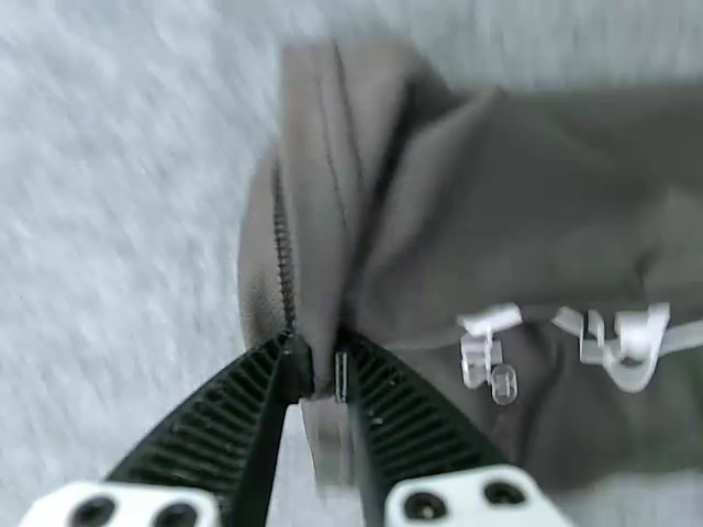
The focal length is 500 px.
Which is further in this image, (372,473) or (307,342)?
(307,342)

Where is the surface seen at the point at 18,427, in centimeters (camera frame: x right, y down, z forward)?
(-15.2, 8.1, 23.7)

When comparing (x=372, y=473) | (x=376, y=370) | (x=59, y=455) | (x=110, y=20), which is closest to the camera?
(x=372, y=473)

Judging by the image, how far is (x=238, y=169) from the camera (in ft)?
0.638

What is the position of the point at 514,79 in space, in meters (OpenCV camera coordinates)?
(0.064, -0.065, 0.183)

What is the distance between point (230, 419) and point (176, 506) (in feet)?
0.073

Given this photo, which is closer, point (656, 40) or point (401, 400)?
point (401, 400)

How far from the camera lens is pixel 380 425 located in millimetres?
91

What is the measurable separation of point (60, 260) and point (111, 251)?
0.071 feet

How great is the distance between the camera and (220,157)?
0.632 ft

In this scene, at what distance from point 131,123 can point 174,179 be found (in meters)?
0.025

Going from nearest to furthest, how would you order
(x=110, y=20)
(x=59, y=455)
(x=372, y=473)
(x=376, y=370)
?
(x=372, y=473) < (x=376, y=370) < (x=110, y=20) < (x=59, y=455)

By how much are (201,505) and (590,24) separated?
19.2 cm

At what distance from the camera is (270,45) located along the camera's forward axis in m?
0.179

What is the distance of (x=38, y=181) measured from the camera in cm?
19.5

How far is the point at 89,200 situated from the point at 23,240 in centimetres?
3.4

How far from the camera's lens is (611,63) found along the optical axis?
7.12 inches

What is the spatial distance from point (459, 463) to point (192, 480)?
4.3 centimetres

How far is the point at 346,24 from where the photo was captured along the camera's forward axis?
0.582 ft

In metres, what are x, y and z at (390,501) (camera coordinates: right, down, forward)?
(0.007, 0.034, 0.071)

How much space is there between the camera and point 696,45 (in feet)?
0.589

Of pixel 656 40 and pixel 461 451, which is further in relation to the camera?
pixel 656 40

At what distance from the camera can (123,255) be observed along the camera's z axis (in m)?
0.207
